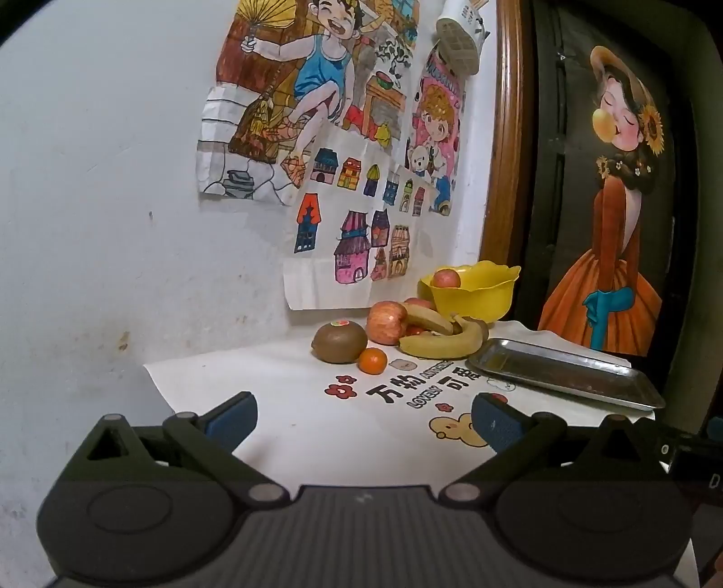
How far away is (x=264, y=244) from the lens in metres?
0.385

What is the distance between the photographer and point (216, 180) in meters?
0.306

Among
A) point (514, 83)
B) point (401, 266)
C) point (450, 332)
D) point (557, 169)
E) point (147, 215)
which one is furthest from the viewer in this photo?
point (557, 169)

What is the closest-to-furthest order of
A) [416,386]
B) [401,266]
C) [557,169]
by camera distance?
1. [416,386]
2. [401,266]
3. [557,169]

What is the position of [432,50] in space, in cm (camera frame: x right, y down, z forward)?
(14.8, -56.8, 54.7)

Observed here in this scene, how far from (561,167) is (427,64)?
0.641 meters

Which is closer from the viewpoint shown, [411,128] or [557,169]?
[411,128]

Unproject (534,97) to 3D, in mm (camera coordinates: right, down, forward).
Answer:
(582, -738, 858)

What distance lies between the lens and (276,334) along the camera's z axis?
43.4 centimetres

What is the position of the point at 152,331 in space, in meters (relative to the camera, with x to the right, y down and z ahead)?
(-0.215, 0.018, 0.293)

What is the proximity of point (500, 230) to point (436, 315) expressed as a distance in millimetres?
430

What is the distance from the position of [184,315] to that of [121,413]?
0.130m

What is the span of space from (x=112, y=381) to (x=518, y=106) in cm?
104.0

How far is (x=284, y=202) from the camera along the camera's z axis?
39.0 cm

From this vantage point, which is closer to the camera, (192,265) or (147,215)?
(147,215)

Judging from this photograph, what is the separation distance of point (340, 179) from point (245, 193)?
15.9 cm

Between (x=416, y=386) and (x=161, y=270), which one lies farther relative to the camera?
(x=416, y=386)

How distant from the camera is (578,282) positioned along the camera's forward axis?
0.984 meters

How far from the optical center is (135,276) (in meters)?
0.265

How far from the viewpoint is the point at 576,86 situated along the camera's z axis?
82.3 centimetres

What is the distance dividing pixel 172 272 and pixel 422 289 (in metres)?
0.545

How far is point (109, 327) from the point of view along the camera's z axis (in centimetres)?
25.2

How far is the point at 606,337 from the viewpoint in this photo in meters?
1.016
